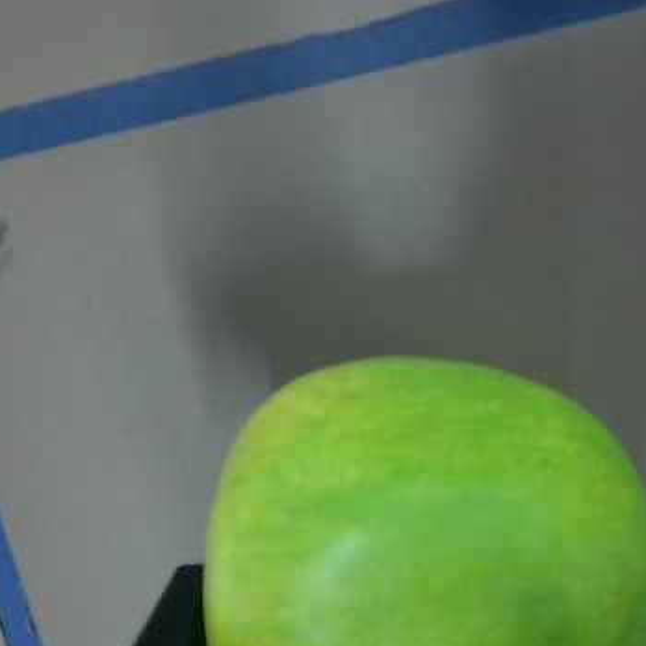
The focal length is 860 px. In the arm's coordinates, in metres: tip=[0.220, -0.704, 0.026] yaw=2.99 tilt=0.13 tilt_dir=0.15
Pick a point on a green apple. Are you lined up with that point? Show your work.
Green apple: pixel (433, 533)
Going straight down, the gripper lands at: (485, 577)
Gap right in the picture: about -0.007 m
Gap up in the picture: about 0.017 m
Picture right, in the arm's axes = (cos(yaw), sin(yaw)) = (cos(2.99), sin(2.99)) = (-0.989, 0.151)
Picture up, in the arm's axes = (-sin(yaw), cos(yaw)) = (-0.151, -0.989)
Move = gap right * picture right + gap up * picture up = -0.007 * (-0.989, 0.151) + 0.017 * (-0.151, -0.989) = (0.004, -0.018) m
New position = tip + move = (0.220, -0.704) + (0.004, -0.018) = (0.224, -0.722) m
Length of the move = sqrt(0.004^2 + (-0.018)^2) = 0.018 m
Lined up (within 0.02 m)? 0.018 < 0.02, so yes
